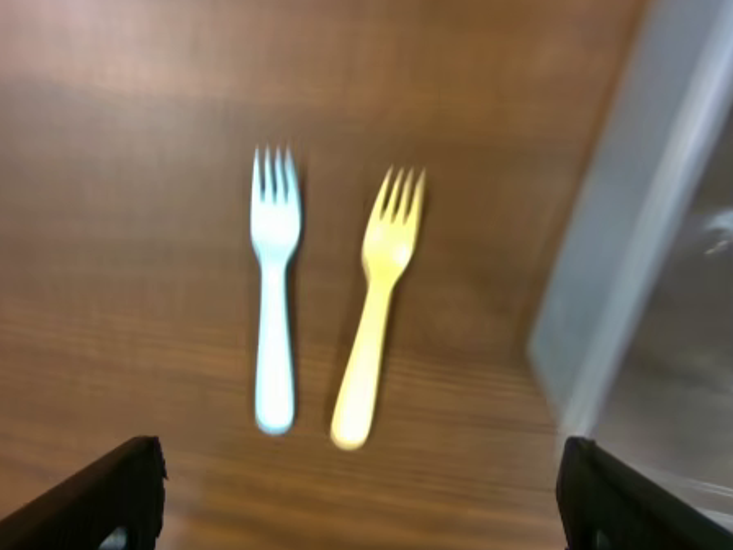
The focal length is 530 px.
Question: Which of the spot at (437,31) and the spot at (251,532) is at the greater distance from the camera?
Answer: the spot at (251,532)

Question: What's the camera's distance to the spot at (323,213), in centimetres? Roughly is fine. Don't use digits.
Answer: twenty-eight centimetres

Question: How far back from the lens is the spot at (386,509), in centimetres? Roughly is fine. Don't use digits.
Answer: thirty-three centimetres

